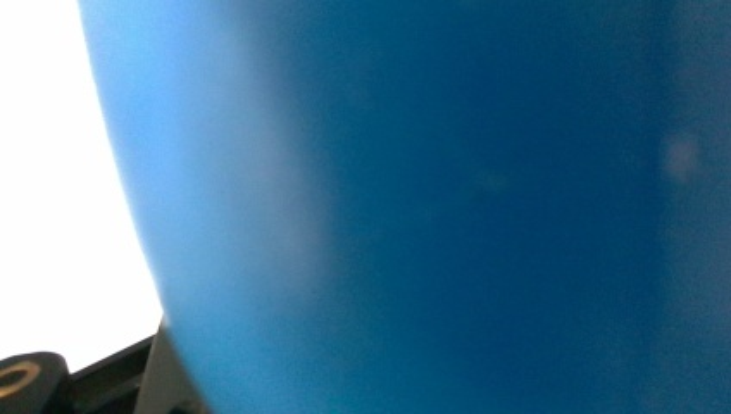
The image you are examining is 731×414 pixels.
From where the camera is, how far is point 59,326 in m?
0.172

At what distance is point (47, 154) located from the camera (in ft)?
0.715

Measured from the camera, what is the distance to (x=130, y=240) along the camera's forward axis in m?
0.190

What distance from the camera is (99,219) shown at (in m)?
0.196

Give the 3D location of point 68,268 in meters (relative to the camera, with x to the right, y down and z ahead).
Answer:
(-0.148, 0.031, 0.185)

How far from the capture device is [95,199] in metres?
0.202

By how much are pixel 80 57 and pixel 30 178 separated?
0.309 feet

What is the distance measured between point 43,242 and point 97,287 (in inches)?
1.71

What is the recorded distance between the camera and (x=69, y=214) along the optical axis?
199mm

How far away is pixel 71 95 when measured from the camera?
0.238m

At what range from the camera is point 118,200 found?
7.91 inches

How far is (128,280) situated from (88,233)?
3.8 centimetres

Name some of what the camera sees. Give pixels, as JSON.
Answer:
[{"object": "blue bottle", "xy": [449, 207]}]

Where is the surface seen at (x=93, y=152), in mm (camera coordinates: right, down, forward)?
(-158, -31, 216)
